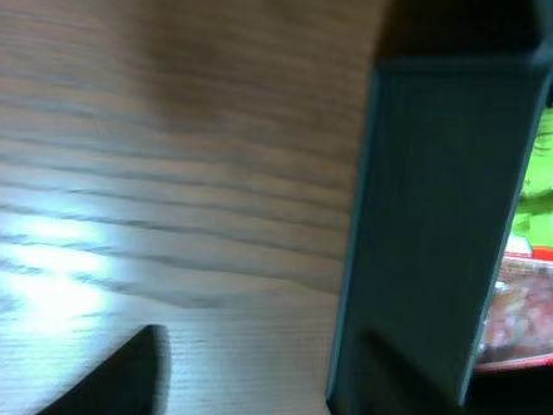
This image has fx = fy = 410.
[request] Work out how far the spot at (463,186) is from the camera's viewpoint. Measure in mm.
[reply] Approx. 126 mm
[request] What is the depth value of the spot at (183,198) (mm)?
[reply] Approx. 170 mm
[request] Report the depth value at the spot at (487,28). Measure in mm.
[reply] Approx. 183 mm
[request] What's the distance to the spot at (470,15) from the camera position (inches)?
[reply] Approx. 7.1 in
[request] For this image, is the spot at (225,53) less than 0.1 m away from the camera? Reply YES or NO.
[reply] NO
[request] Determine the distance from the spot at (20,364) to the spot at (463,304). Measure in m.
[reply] Approx. 0.181 m
